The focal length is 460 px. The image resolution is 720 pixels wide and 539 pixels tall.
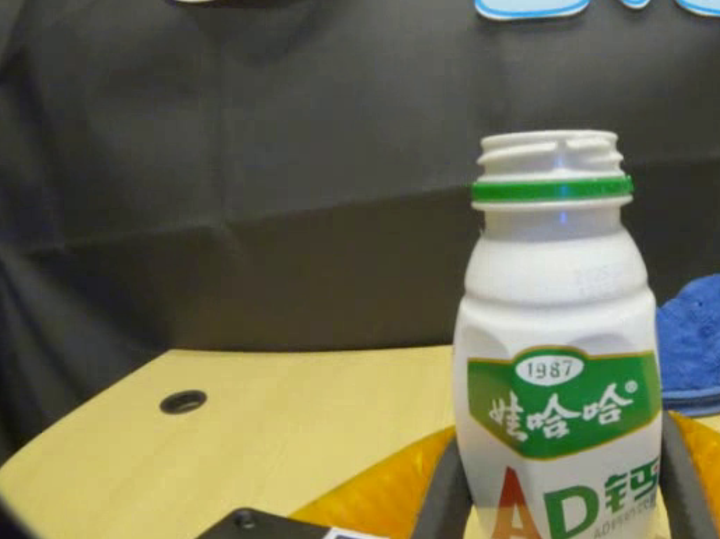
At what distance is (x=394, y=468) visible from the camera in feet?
0.391

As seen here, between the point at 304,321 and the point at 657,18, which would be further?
the point at 304,321

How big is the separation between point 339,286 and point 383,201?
120 millimetres

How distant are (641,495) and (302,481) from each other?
0.873 feet

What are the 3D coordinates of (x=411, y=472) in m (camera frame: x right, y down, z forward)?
(0.009, 0.065, 0.117)

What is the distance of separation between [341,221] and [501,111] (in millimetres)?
210

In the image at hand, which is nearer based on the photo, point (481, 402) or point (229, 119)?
point (481, 402)

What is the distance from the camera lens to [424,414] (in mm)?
370

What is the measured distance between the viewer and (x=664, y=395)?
0.254 metres

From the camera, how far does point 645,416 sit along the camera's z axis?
0.087m

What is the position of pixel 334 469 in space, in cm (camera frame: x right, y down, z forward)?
(-3.5, 16.8, 31.2)

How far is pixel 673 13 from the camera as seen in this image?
0.316m

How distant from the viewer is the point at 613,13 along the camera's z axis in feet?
1.116

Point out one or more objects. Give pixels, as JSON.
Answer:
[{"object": "water bottle", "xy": [557, 374]}]

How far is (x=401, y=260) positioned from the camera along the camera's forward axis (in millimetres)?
474

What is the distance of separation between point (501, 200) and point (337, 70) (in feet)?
1.370

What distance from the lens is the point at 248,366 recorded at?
55.9 cm

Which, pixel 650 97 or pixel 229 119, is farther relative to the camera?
pixel 229 119
